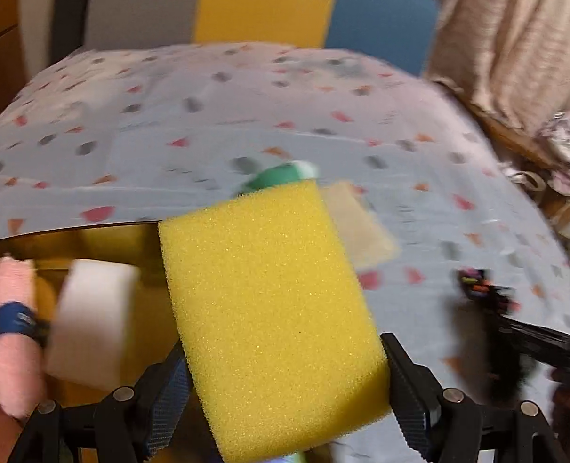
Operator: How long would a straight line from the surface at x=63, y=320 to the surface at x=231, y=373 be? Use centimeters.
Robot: about 16.4 centimeters
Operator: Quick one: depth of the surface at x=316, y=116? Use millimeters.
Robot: about 481 millimeters
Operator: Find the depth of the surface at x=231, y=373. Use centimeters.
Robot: about 8.7 centimeters
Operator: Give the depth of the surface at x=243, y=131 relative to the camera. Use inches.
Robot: about 15.7 inches
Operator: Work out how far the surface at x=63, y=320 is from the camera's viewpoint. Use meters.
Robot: about 0.160 meters
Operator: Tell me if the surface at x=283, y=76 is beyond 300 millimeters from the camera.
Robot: yes
